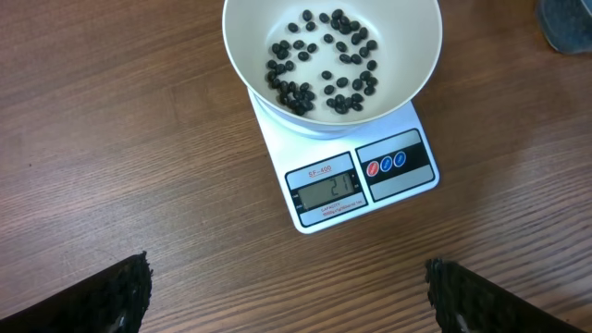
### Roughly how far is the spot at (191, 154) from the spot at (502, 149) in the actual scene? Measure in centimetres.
33.0

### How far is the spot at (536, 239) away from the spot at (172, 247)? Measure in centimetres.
36.8

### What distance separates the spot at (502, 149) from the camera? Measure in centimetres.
32.0

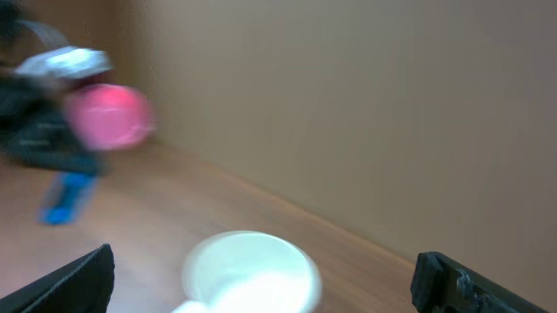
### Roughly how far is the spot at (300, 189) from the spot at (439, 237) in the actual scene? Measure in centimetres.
30.8

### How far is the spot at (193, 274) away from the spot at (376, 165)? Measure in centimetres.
40.4

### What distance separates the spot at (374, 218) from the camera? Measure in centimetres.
67.1

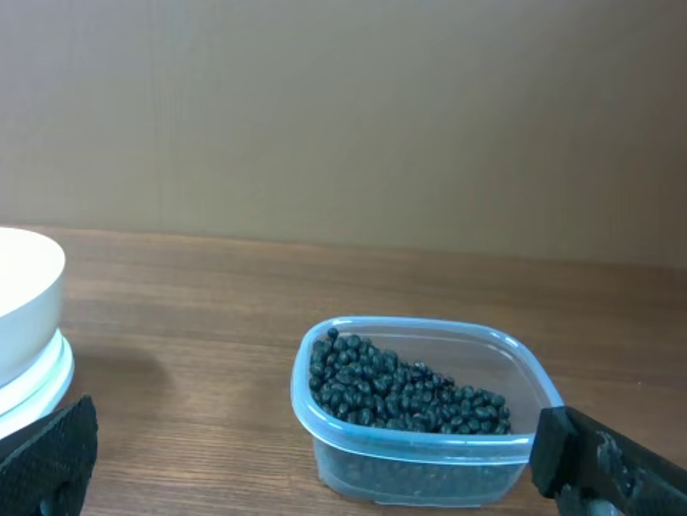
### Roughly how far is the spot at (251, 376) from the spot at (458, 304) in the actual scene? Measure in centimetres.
25.1

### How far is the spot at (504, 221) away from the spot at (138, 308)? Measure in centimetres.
47.0

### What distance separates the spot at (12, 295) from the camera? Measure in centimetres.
35.7

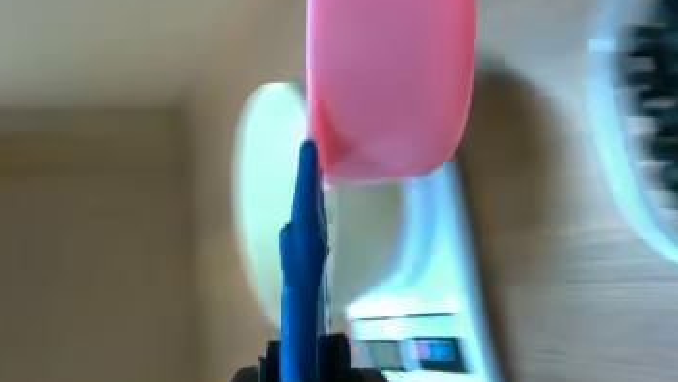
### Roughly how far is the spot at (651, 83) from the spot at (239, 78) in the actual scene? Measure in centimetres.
66.6

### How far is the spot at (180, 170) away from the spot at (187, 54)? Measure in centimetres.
28.6

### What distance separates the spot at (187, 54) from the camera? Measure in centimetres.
95.7

